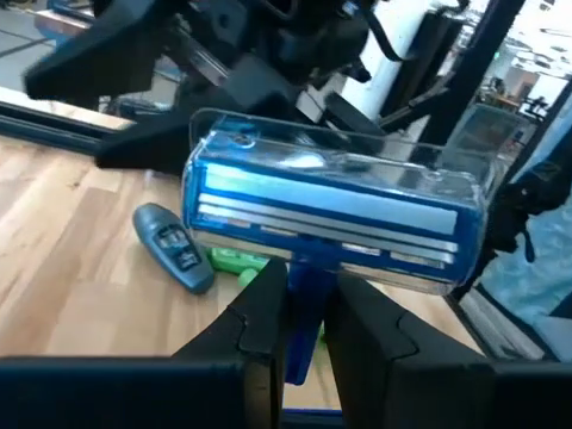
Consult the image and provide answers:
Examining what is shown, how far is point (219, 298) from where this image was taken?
1.302ft

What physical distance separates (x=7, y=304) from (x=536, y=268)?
2491 mm

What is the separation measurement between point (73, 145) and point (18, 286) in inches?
11.82

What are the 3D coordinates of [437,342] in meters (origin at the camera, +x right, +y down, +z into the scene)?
(0.025, 0.021, 0.063)

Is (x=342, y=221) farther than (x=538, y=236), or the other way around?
(x=538, y=236)

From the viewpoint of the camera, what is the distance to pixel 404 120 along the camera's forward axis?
622 mm

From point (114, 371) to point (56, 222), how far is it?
0.444 metres

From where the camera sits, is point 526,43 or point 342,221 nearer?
point 342,221

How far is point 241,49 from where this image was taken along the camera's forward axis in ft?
0.635

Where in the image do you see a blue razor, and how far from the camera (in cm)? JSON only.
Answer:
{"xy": [331, 221], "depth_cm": 7.4}

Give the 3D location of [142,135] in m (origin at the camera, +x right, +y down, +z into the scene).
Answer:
(-0.058, -0.032, 0.154)

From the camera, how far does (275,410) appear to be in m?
0.076

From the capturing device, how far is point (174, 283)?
0.393 metres

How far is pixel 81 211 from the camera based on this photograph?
43.9cm

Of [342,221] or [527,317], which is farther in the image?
[527,317]

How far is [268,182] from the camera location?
0.241 ft

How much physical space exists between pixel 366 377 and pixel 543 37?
4.296m

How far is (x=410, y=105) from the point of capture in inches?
24.31
